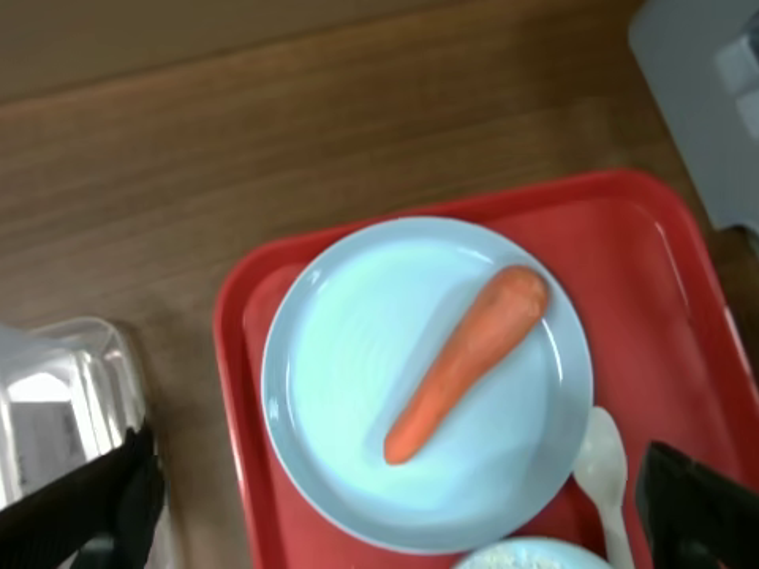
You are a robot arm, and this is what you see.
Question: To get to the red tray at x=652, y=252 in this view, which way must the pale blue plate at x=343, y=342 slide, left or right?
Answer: Right.

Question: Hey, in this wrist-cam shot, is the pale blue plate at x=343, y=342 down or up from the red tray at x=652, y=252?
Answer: Down.

